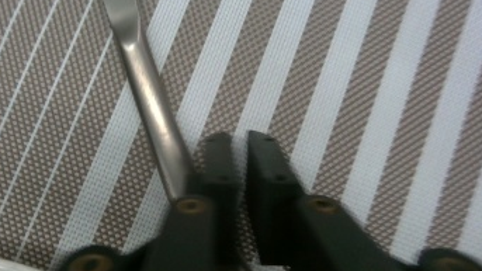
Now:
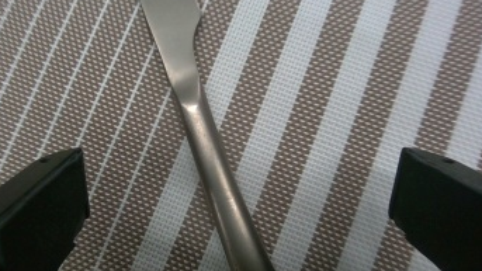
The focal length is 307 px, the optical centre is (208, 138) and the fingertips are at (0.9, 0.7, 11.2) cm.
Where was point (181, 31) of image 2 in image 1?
out of view
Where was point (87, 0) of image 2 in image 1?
out of view
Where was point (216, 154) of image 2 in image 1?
[155, 93]
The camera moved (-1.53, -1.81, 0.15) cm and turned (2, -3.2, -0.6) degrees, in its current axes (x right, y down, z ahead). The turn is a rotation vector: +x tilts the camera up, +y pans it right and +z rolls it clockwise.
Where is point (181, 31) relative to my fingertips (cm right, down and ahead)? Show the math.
Match in image 1: out of view, so can't triangulate
Depth by eye ≈ 11.8 cm
Right of the camera = (x − centre x) × depth / focal length = (181 − 208) × 11.8 / 307 = -1.0 cm
Down from the camera = (y − centre y) × depth / focal length = (31 − 138) × 11.8 / 307 = -4.1 cm
From the fingertips = (right, down, depth) − fingertips = (-1.0, -4.1, 11.8) − (0.9, 0.7, 11.2) = (-1.9, -4.8, 0.6) cm
Between the fingers? no
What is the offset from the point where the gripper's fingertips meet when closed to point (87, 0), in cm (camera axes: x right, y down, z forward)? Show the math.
Match in image 1: out of view, so can't triangulate
Depth by eye ≈ 12.3 cm
Right of the camera = (x − centre x) × depth / focal length = (87 − 208) × 12.3 / 307 = -4.8 cm
Down from the camera = (y − centre y) × depth / focal length = (0 − 138) × 12.3 / 307 = -5.5 cm
From the fingertips = (right, down, depth) − fingertips = (-4.8, -5.5, 12.3) − (0.9, 0.7, 11.2) = (-5.7, -6.2, 1.1) cm
Between the fingers? no
